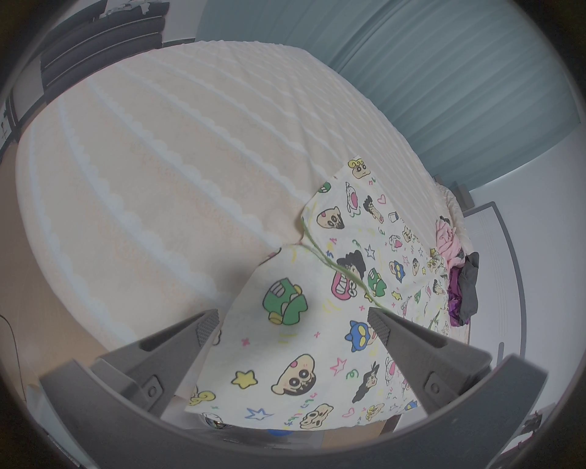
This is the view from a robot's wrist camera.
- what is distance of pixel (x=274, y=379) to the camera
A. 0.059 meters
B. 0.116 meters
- B
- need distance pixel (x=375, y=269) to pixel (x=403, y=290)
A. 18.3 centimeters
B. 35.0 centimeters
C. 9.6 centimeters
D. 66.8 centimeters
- C
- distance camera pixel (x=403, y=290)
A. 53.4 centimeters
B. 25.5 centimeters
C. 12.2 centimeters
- B
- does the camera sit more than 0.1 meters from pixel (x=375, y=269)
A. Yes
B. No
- A
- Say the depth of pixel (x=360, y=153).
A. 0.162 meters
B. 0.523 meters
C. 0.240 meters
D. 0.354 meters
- D
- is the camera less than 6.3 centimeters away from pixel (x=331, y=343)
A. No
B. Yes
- A
